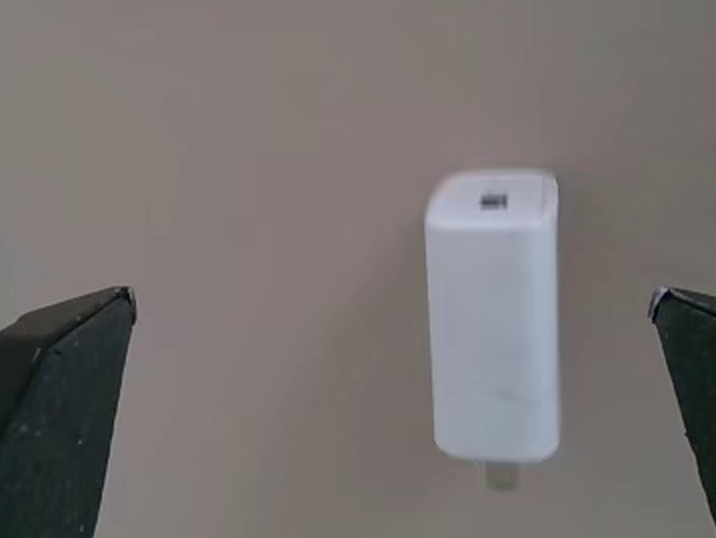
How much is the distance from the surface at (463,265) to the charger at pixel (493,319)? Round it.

1 centimetre

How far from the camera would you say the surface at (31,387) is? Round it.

7 centimetres

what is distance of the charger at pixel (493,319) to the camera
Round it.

14 centimetres

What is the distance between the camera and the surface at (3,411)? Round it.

7 centimetres

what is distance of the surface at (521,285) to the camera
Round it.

14 centimetres

